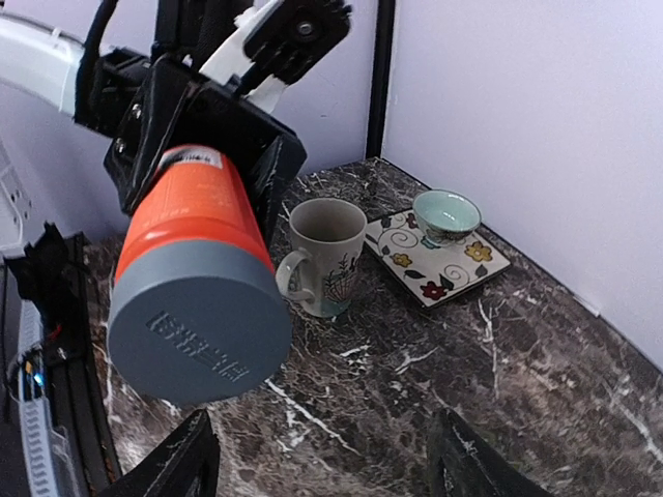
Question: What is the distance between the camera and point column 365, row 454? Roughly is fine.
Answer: I'd estimate 13 in.

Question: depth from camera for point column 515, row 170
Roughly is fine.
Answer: It's 23 in away.

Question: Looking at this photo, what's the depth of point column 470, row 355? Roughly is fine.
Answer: 17 in from the camera.

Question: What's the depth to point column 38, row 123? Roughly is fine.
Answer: Estimated at 17 in.

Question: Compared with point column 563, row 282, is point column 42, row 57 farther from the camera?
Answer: no

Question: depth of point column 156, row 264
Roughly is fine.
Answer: I'd say 3 in.

